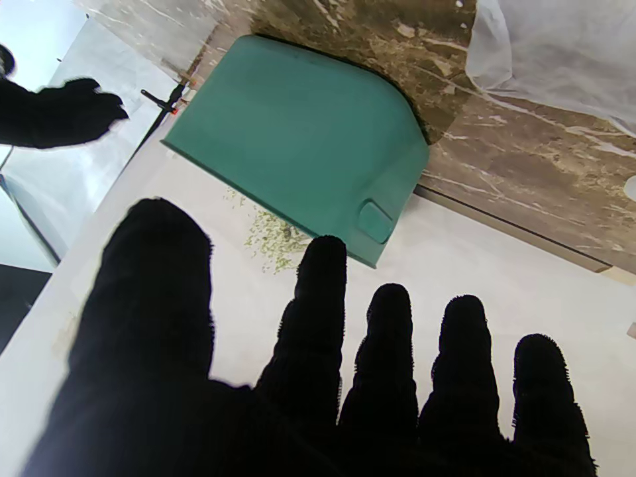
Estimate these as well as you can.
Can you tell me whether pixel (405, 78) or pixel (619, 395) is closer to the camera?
pixel (405, 78)
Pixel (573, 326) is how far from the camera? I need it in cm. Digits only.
46.3
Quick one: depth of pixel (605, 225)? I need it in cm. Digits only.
32.0
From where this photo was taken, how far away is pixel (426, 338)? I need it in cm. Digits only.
56.3
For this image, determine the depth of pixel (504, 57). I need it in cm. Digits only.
19.6
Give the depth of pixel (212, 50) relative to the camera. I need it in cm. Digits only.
50.7
